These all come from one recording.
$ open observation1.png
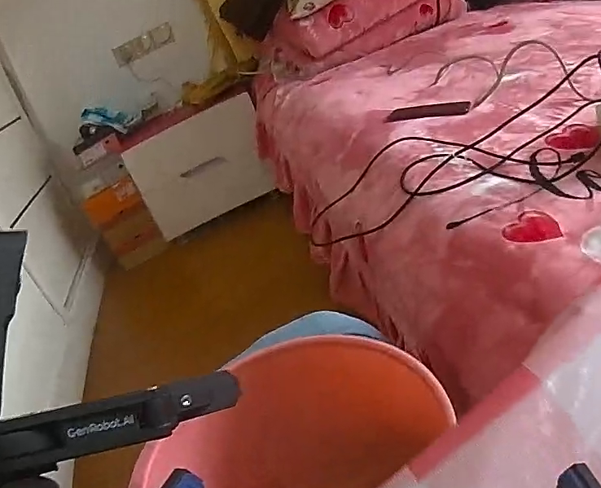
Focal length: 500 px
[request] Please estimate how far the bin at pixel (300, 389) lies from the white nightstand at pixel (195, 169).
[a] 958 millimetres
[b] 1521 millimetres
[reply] b
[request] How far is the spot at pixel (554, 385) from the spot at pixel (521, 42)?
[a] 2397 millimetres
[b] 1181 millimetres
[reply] b
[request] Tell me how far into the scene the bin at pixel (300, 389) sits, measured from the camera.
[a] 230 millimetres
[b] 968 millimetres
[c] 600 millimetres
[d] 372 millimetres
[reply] d
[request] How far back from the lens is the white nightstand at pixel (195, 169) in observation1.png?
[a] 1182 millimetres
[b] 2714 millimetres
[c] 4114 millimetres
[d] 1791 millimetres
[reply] d
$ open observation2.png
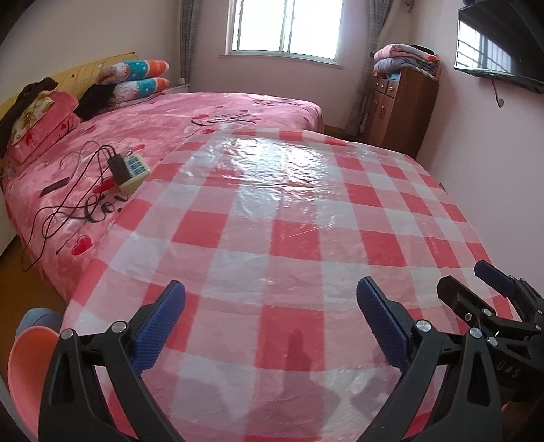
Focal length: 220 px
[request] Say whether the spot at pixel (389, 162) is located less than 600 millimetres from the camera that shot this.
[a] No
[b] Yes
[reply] b
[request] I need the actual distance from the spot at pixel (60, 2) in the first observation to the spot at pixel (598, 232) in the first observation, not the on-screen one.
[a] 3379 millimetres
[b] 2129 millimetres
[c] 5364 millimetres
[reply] b
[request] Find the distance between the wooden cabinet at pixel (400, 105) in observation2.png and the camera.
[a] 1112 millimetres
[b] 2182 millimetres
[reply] a
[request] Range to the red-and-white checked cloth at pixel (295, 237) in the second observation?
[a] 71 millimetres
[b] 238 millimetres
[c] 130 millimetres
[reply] b
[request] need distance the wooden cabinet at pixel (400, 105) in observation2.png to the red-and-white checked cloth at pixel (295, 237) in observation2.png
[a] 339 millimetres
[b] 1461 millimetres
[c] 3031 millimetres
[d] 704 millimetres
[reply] b
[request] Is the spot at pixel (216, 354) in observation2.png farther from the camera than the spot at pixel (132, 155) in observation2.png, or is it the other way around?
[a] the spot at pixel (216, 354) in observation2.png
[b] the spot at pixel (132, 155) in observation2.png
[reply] b
